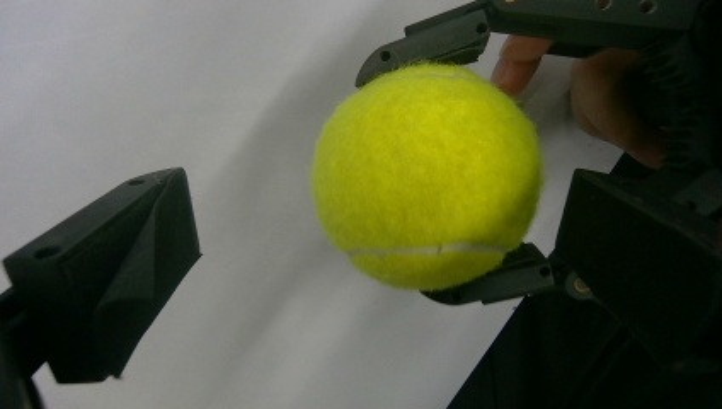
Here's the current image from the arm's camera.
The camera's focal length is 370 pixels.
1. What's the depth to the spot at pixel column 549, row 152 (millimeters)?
198mm
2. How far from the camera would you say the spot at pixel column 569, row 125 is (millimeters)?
197mm
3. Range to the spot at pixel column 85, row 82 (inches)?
6.3in
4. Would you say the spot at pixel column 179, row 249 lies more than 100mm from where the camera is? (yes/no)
No
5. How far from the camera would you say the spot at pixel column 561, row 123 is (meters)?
0.197m
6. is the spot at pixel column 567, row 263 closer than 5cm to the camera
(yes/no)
No
